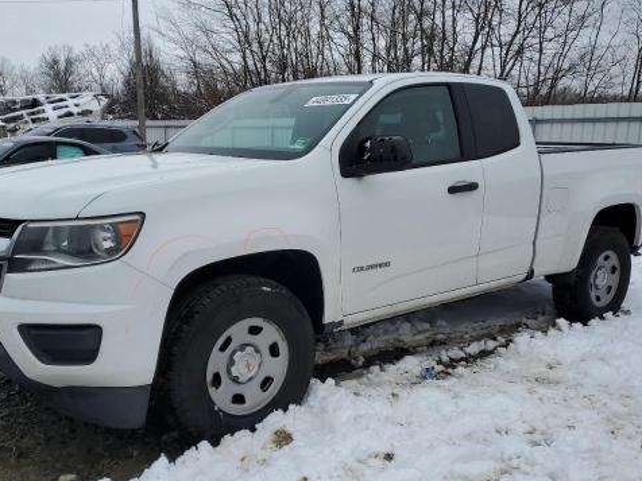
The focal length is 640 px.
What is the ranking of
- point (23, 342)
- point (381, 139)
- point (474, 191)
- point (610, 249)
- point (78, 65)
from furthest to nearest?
point (78, 65), point (610, 249), point (474, 191), point (381, 139), point (23, 342)

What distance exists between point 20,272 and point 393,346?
8.67 feet

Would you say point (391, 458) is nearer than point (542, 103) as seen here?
Yes

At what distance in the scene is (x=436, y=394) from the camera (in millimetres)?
3602

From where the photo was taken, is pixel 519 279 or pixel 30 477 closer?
pixel 30 477

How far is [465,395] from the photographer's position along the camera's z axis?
361 centimetres

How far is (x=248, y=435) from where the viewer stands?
3050 millimetres

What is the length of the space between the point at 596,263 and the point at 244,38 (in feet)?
78.6

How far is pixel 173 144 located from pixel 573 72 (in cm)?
2381

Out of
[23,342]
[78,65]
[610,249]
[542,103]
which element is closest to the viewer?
[23,342]

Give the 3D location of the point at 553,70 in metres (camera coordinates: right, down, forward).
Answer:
(8.77, -6.40, 24.40)

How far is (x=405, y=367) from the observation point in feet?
13.4

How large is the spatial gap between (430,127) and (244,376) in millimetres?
1949

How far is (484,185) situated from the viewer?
4.06 meters

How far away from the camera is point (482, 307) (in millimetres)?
5562

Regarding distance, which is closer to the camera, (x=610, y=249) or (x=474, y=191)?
(x=474, y=191)

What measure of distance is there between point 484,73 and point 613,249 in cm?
1922

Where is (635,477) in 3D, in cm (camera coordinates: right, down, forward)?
(140, 105, 283)

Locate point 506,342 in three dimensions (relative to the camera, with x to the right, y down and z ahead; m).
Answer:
(1.34, 0.74, 4.64)

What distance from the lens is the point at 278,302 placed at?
3111 mm

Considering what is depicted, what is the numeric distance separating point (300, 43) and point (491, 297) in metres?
22.0

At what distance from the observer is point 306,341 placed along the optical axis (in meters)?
3.25

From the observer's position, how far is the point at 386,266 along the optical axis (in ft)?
11.8
